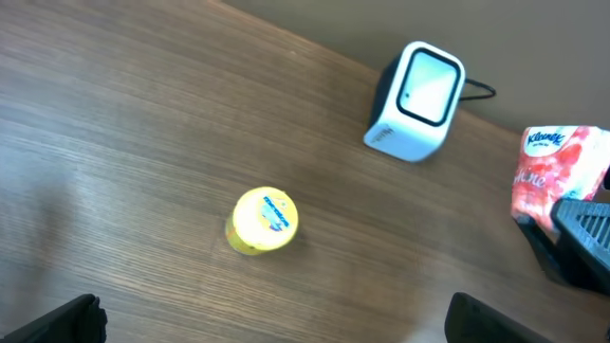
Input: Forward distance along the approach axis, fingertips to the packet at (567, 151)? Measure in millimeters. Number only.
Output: 151
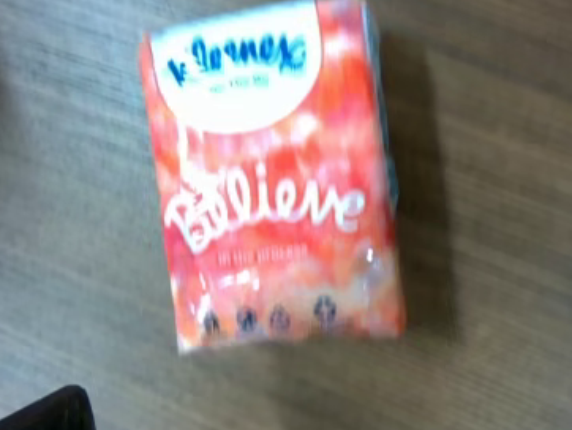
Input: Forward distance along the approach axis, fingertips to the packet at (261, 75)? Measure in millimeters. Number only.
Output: 38
